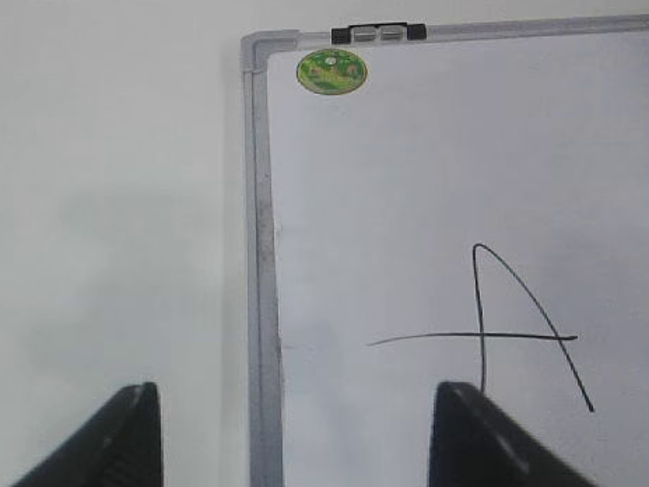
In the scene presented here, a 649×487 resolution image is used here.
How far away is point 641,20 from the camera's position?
0.57m

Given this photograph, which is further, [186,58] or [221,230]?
[186,58]

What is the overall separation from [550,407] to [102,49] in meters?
0.43

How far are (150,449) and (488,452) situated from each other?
0.173ft

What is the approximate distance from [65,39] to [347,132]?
255 millimetres

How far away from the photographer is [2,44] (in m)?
0.56

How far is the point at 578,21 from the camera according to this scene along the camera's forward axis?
57.0cm

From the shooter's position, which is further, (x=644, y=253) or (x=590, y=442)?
(x=644, y=253)

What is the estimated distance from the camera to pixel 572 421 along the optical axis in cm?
36.6

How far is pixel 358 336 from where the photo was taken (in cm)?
39.3

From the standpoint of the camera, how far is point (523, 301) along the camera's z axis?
0.41 m

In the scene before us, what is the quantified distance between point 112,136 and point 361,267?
0.693 ft

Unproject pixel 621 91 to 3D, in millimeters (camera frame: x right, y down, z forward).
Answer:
(216, -111, 522)

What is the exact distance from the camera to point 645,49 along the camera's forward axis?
55.1 centimetres

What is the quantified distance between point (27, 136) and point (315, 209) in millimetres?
221

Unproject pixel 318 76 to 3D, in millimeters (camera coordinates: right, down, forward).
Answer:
(-5, -128, 528)

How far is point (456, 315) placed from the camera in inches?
15.86

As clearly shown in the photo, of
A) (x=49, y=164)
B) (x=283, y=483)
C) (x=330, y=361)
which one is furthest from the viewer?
(x=49, y=164)

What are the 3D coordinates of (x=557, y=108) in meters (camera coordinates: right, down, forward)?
(0.167, -0.097, 0.510)

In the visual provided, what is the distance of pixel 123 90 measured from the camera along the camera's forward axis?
0.52m

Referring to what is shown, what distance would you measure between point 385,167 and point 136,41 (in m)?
0.24

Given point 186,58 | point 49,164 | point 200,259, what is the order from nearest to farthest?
point 200,259 → point 49,164 → point 186,58

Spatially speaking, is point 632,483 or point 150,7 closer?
point 632,483
